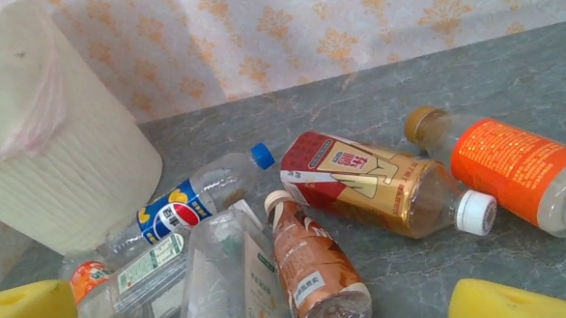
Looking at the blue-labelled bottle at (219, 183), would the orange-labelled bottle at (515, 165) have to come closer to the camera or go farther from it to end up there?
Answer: Farther.
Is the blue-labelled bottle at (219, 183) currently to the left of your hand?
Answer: Yes.
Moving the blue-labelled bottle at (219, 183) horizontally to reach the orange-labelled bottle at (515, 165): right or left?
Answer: Right.
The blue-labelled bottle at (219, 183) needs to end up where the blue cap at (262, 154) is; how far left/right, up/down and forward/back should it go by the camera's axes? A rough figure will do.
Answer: 2 inches to the right, 1 inch up, 0 inches forward.
